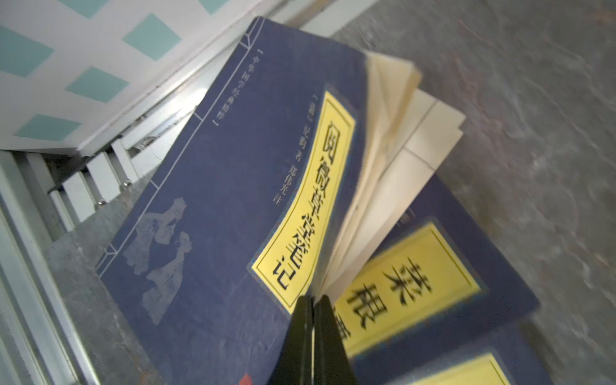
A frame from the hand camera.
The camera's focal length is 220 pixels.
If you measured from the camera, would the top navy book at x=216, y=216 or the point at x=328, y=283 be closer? The point at x=328, y=283
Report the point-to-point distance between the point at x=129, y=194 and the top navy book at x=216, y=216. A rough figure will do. 79 millimetres
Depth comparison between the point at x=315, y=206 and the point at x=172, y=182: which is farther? The point at x=172, y=182
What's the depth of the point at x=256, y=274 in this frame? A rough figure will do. 115 millimetres
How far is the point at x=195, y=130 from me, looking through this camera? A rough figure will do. 144 millimetres
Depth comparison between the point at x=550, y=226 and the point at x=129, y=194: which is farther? The point at x=129, y=194
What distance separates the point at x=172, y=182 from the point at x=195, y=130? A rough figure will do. 36 millimetres
